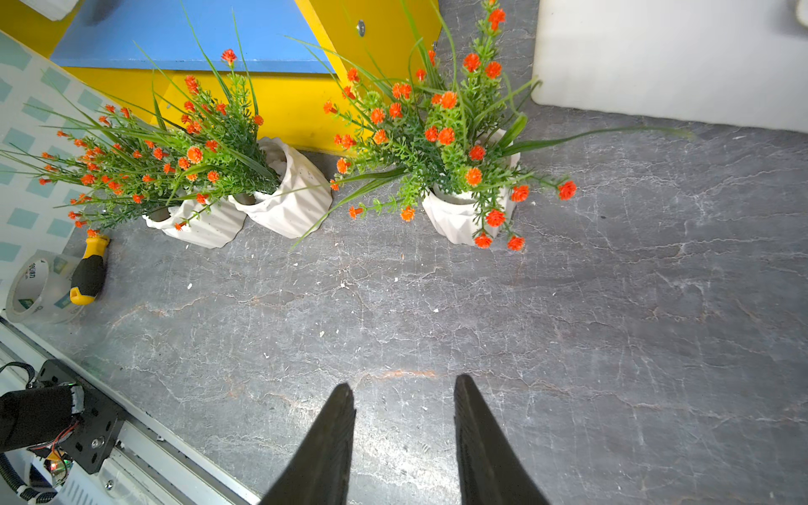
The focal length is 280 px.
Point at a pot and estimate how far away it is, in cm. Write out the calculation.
Position in the image: (287, 211)
Edges: (261, 225), (305, 157)
Apparent size = √((305 − 261)² + (225 − 157)²) = 81 px
True size ≈ 8.6 cm
Depth = focal length × true size ÷ apparent size = 280 × 8.6 ÷ 81 = 29.7 cm
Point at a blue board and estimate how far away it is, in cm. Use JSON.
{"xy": [110, 23], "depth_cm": 37.5}
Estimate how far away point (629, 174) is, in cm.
26.9
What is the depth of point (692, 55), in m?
0.21
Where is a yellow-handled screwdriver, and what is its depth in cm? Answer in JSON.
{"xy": [91, 270], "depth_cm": 43.6}
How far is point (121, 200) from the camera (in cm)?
27.7
